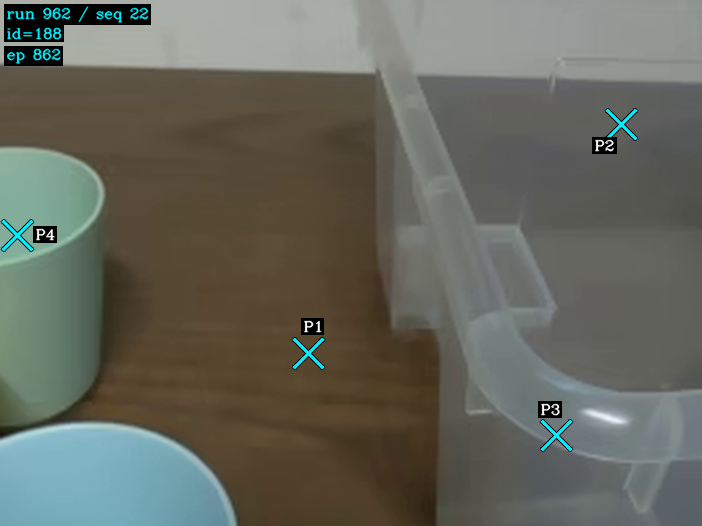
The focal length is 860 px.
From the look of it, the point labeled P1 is 36.8 centimeters from the camera.
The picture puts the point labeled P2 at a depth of 40.6 centimeters.
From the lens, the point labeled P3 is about 15.2 centimeters away.
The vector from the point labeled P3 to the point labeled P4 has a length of 24.9 centimeters.
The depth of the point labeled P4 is 33.3 centimeters.
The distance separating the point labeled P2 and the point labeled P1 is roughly 18.6 centimeters.
